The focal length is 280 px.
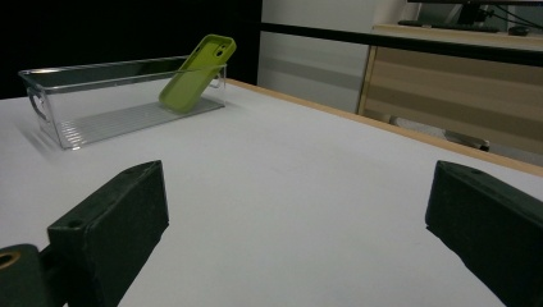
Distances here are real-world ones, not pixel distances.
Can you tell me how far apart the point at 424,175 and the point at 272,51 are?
1.633 meters

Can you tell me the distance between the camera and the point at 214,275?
18.3cm

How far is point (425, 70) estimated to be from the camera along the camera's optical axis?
1.290 meters

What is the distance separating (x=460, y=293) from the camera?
182mm

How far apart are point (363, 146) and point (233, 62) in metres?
1.372

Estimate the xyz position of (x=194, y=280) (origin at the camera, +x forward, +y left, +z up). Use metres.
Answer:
(0.179, 0.050, -0.082)

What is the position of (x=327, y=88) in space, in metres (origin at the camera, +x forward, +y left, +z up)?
(1.623, -0.328, 0.376)

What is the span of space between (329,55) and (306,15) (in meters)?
0.251

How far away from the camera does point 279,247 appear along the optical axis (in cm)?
20.9

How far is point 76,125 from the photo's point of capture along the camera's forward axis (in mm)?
317

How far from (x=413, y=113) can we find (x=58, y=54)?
1510 mm

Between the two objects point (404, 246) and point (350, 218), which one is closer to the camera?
point (404, 246)

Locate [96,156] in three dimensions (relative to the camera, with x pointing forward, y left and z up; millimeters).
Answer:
(310, 195, -4)

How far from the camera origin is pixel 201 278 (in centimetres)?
18.1

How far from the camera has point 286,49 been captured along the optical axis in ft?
5.649

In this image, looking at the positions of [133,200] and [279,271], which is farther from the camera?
[279,271]

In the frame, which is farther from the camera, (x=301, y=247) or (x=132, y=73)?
(x=132, y=73)

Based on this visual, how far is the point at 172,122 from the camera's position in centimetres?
41.6

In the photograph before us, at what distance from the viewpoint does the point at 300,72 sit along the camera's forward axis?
170.2 cm

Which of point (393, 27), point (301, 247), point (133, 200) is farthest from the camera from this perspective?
point (393, 27)

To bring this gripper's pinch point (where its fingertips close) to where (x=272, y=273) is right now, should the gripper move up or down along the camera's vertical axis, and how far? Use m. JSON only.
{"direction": "down", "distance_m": 0.075}

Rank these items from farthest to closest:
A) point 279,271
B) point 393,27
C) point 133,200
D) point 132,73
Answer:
point 393,27 → point 132,73 → point 279,271 → point 133,200

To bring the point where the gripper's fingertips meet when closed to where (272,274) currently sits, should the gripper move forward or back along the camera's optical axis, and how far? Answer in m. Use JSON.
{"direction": "forward", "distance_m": 0.075}

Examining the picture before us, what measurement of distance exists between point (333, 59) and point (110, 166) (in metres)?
1.456

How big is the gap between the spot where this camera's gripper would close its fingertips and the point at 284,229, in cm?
12.7

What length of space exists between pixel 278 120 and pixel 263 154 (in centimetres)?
11.9

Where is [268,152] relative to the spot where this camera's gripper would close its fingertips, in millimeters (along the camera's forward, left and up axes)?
(233, 12, 7)
